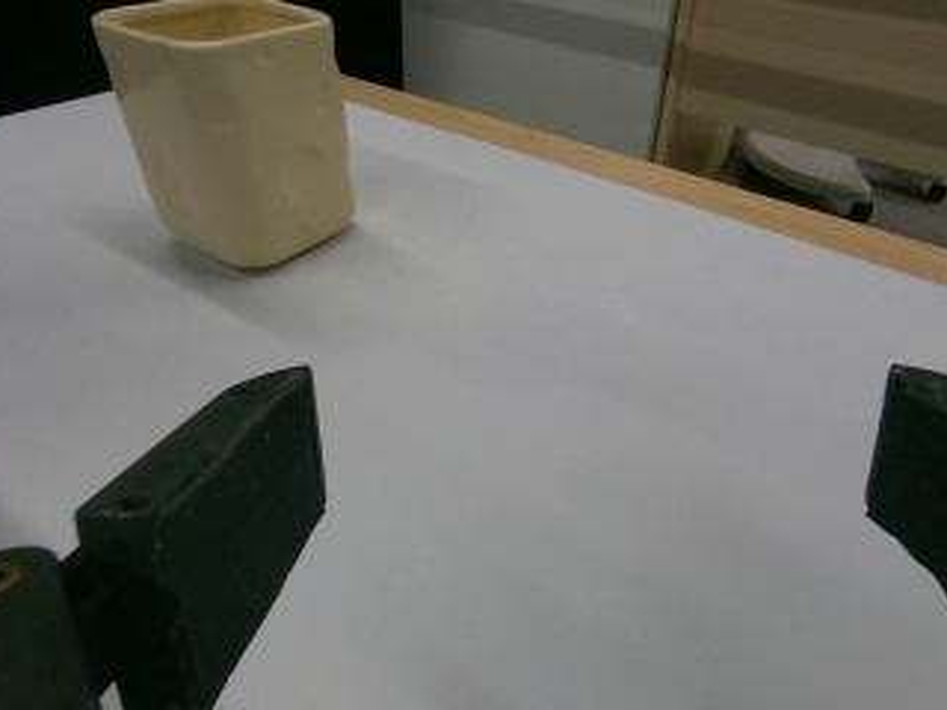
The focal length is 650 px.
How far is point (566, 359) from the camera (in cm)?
28.8
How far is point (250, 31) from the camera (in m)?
0.325
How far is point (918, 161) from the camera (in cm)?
126.9
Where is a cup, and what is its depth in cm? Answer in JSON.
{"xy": [226, 75], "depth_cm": 26.3}
